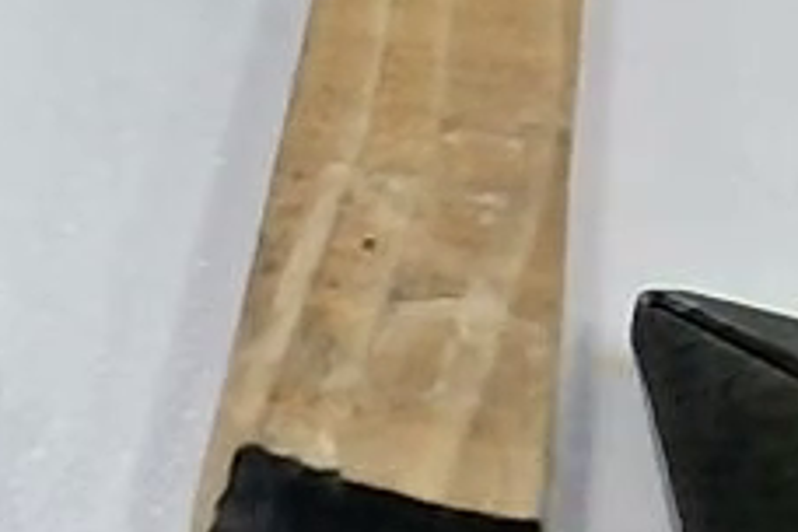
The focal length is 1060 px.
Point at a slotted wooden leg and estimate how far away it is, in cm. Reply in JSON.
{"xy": [376, 470], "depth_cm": 8.3}
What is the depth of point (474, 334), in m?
0.09
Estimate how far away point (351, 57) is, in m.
0.10
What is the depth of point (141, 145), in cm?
10.6
